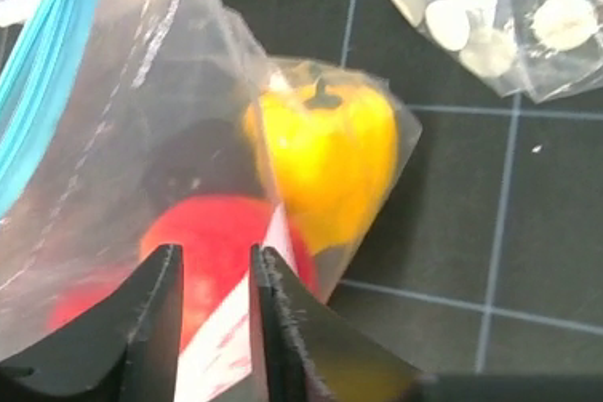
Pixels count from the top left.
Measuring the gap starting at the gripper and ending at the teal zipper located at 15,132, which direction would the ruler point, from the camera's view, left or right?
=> left
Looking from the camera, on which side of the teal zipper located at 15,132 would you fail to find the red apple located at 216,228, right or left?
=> left
